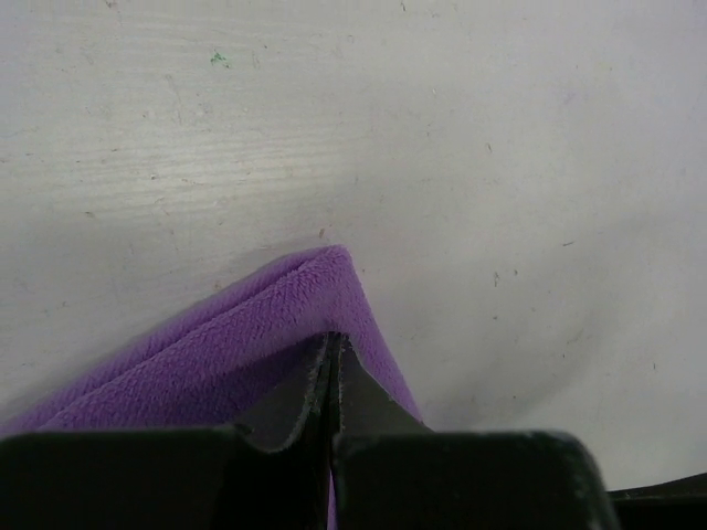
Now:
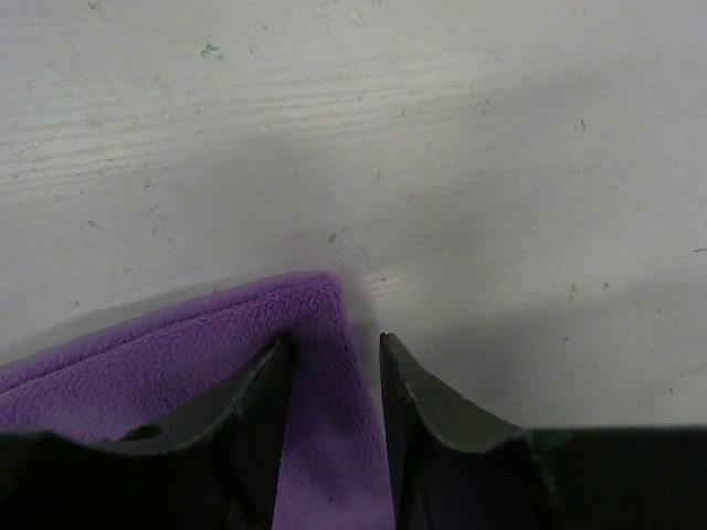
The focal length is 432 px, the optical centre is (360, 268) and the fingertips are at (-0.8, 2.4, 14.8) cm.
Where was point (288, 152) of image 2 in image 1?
[284, 154]
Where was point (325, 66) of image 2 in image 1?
[314, 85]
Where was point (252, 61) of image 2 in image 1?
[254, 73]
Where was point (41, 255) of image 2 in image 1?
[26, 249]
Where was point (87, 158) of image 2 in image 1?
[91, 146]
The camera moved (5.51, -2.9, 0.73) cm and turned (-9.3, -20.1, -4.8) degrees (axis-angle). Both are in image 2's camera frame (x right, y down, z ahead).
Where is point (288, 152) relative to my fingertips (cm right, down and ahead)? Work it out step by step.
In image 1: (284, 154)
Lens distortion: small
Corrected for the turn = (284, 154) rotated by (9.3, 20.1, 4.8) degrees = (451, 74)
Shift in x = 451 - 288 = 163 px
Pixels from centre = 451 - 360 = 91 px
Depth = (focal length · move right - pixels from centre · move ahead) / shift = (432 · 5.51 - 91 · 0.73) / 163 = (2380.32 - 66.43) / 163 = 2313.89 / 163 = 14.2 cm
Right of the camera = (x - centre x) · depth / focal length = (288 - 360) · 14.2 / 432 = -2.4 cm
Down from the camera = (y - centre y) · depth / focal length = (152 - 268) · 14.2 / 432 = -3.8 cm
Offset = (right, down, depth) - fingertips = (-2.4, -3.8, 14.2) - (-0.8, 2.4, 14.8) = (-1.6, -6.2, -0.6) cm
If I closed now, would that point be between the fingertips? no
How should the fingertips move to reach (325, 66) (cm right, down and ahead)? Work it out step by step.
In image 1: (314, 85)
Lens distortion: small
Corrected for the turn = (314, 85) rotated by (9.3, 20.1, 4.8) degrees = (492, -10)
Shift in x = 492 - 325 = 167 px
Pixels from centre = 492 - 360 = 132 px
Depth = (focal length · move right - pixels from centre · move ahead) / shift = (432 · 5.51 - 132 · 0.73) / 167 = (2380.32 - 96.36) / 167 = 2283.96 / 167 = 13.7 cm
Right of the camera = (x - centre x) · depth / focal length = (325 - 360) · 13.7 / 432 = -1.1 cm
Down from the camera = (y - centre y) · depth / focal length = (66 - 268) · 13.7 / 432 = -6.4 cm
Offset = (right, down, depth) - fingertips = (-1.1, -6.4, 13.7) - (-0.8, 2.4, 14.8) = (-0.3, -8.8, -1.1) cm
If I closed now, would that point be between the fingertips? no
